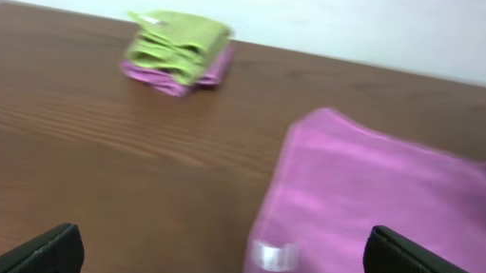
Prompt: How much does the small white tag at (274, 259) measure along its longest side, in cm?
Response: around 3.9 cm

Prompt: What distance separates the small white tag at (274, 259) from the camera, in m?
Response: around 0.259 m

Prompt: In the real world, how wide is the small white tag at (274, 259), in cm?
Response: around 1.9 cm

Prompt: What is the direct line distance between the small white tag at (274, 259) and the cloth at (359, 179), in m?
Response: around 0.149 m

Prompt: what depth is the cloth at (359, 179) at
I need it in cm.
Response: around 34.5 cm

